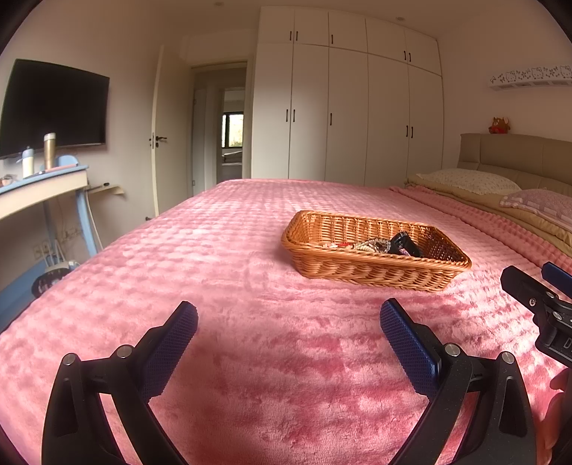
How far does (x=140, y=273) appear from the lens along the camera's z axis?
29.9 centimetres

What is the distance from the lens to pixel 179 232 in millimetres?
481

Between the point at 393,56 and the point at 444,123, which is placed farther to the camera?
the point at 444,123

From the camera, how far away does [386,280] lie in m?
0.299

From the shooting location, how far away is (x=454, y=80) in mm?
1543

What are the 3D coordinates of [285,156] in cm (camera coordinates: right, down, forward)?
(-0.8, -72.0, 209.2)

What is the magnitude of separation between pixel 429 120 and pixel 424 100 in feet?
0.762

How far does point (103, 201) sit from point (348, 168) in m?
2.197

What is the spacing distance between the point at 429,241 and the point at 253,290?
34.8 centimetres

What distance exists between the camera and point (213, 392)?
14.1 cm

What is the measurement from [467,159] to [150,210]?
295.7cm

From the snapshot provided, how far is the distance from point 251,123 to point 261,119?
152 millimetres

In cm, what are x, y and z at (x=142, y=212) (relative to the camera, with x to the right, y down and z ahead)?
(-136.0, -20.2, 186.0)

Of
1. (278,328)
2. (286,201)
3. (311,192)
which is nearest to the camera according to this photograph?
(278,328)

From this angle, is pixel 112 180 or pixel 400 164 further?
pixel 400 164

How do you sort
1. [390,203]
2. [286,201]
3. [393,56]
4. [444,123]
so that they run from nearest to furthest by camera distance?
[286,201]
[390,203]
[393,56]
[444,123]

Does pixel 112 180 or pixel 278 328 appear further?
pixel 112 180

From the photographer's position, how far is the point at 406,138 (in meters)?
2.015

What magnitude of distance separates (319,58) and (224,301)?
2.369 meters

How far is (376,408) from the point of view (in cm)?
12.7

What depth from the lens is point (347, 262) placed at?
0.931 feet

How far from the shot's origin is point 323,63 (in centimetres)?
177.9

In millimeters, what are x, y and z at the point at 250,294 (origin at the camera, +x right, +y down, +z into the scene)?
(-45, 77, 279)
